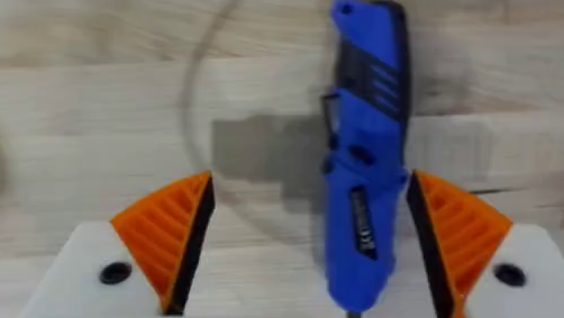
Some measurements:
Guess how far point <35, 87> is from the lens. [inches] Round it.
I'd say 11 inches.
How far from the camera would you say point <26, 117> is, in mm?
About 290 millimeters from the camera.
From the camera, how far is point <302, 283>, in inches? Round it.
Maybe 12 inches.
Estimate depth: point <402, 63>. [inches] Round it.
Close to 9 inches.
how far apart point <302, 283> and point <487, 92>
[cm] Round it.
Just about 19 centimeters.
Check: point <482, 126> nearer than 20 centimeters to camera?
No.
